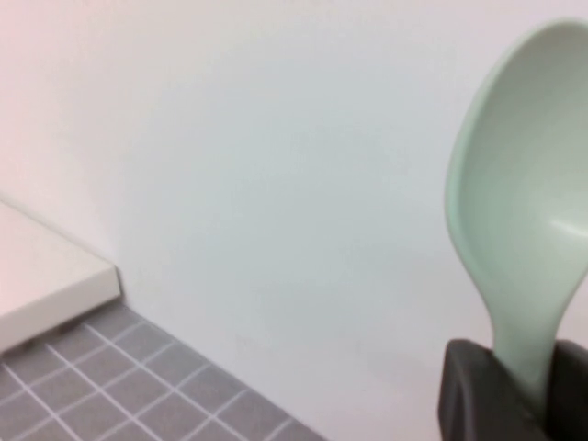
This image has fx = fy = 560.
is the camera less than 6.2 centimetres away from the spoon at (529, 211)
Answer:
No.
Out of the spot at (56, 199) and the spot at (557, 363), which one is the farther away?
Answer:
The spot at (56, 199).
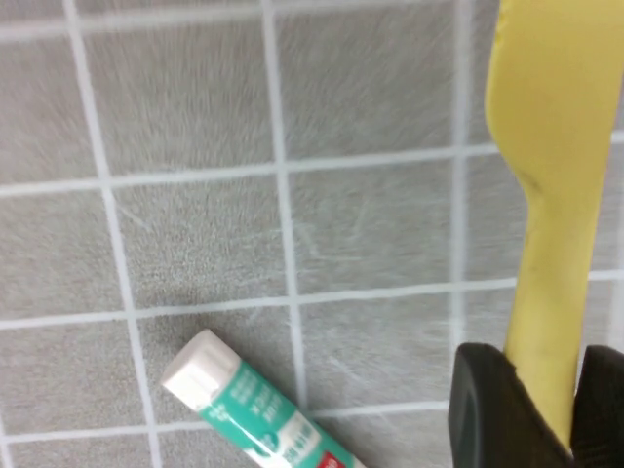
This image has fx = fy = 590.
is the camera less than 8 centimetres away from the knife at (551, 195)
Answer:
No.
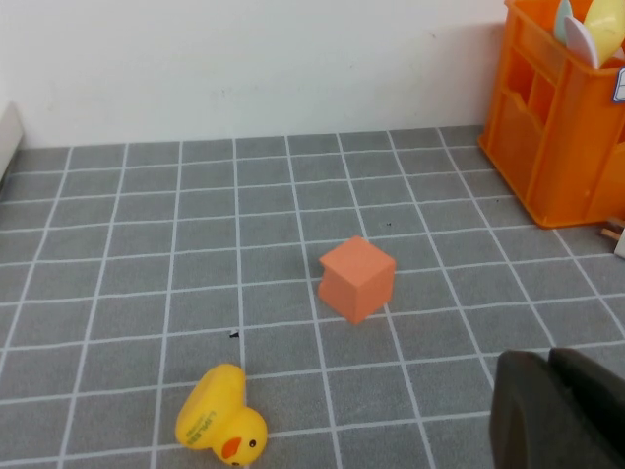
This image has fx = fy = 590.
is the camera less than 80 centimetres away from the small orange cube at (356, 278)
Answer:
Yes.
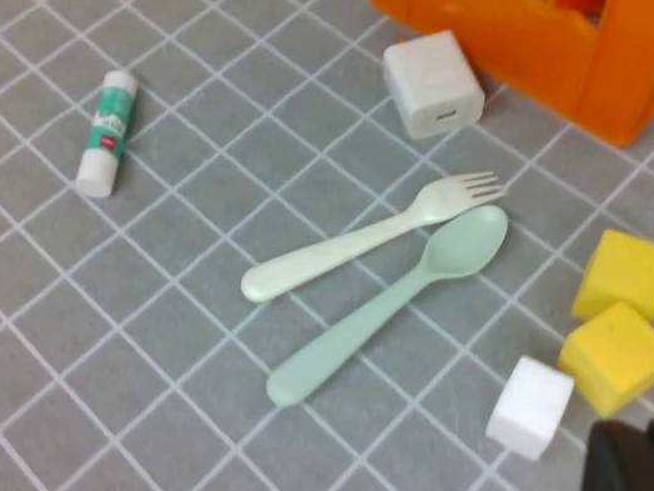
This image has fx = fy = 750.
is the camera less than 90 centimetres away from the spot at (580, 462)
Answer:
Yes.
